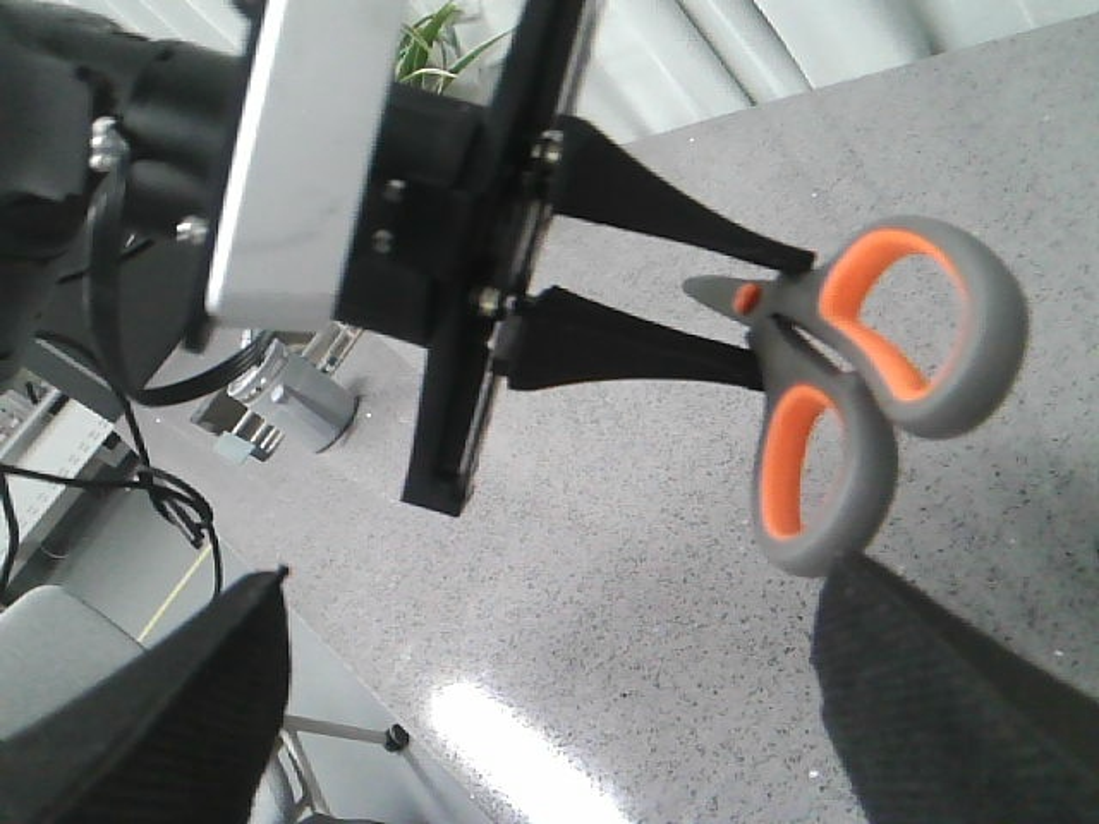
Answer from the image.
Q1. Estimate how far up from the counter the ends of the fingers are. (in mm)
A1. 271 millimeters

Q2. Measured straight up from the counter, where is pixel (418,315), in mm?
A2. 276 millimeters

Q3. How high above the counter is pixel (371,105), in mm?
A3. 327 millimeters

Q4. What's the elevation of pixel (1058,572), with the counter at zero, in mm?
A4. 0 millimeters

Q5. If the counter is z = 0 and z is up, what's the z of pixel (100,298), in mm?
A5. 333 millimeters

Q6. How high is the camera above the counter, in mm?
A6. 346 millimeters

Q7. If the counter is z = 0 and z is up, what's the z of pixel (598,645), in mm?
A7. 0 millimeters

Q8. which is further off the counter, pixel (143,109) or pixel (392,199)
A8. pixel (143,109)

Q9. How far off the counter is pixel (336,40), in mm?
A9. 338 millimeters

